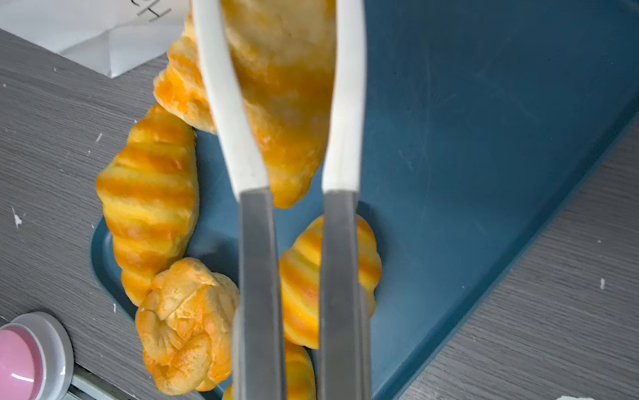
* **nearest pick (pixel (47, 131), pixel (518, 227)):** pixel (518, 227)
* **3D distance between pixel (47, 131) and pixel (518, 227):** 408 millimetres
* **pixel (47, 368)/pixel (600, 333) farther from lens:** pixel (47, 368)
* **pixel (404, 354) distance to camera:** 232 millimetres
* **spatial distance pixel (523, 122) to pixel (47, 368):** 422 millimetres
